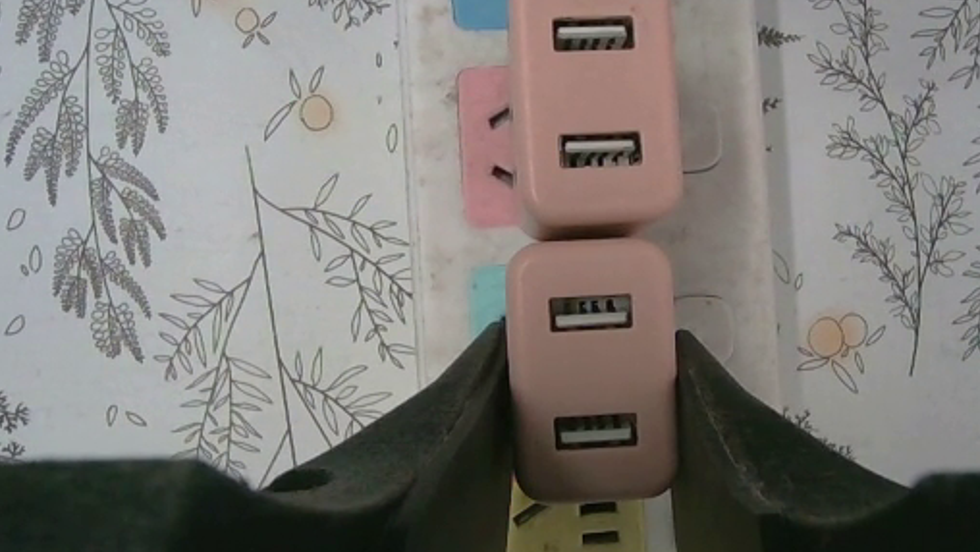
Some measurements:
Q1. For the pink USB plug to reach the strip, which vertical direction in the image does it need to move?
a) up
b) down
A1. a) up

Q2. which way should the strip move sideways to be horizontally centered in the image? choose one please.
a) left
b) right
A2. a) left

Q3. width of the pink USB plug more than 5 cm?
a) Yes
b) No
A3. b) No

